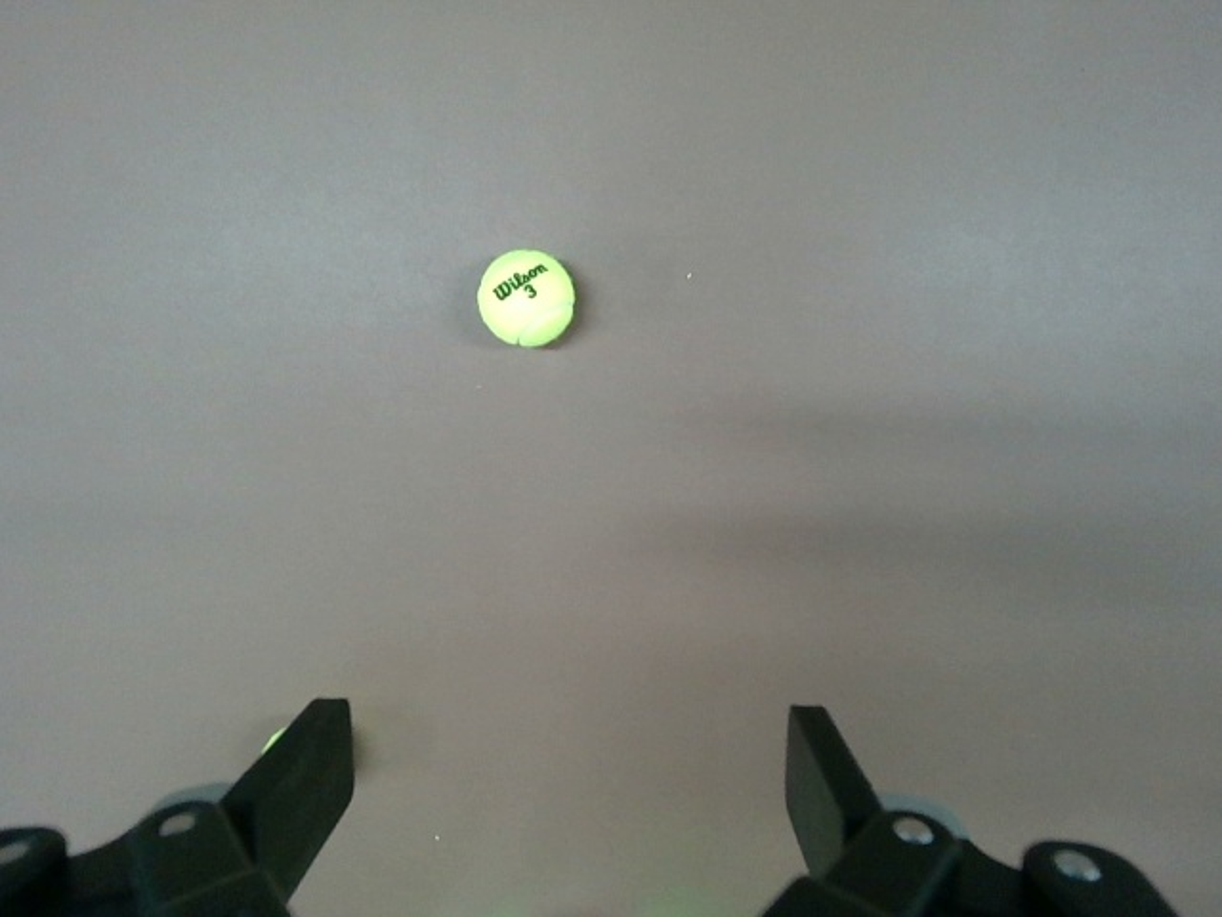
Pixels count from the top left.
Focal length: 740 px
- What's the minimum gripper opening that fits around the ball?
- 2.7 in.
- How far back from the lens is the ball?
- 20.1 in.
